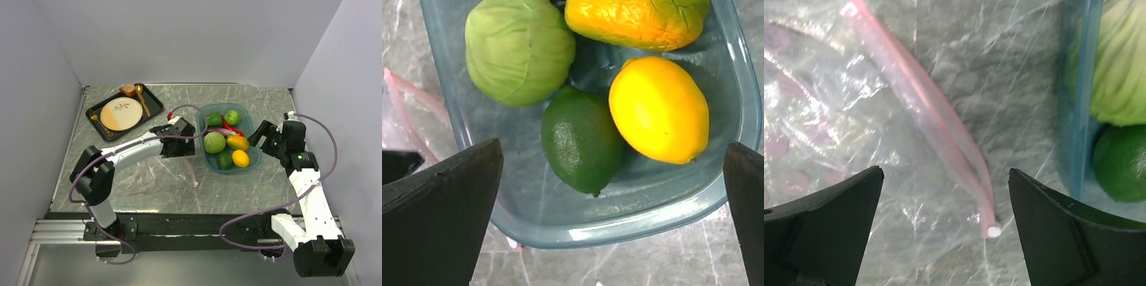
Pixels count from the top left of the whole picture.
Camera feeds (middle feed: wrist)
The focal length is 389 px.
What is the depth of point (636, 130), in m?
0.277
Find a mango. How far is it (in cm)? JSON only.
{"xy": [637, 5], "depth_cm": 26.7}
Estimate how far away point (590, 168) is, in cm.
30.3
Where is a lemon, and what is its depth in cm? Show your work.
Pixel: (658, 110)
Edge pixels: (626, 63), (693, 158)
Size in the image = sqrt((693 - 626)^2 + (158 - 63)^2) = 116 px
Actual size: about 8.5 cm
Depth = focal length * actual size / size in the image = 389 * 8.5 / 116 = 28.5 cm
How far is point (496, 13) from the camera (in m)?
0.298
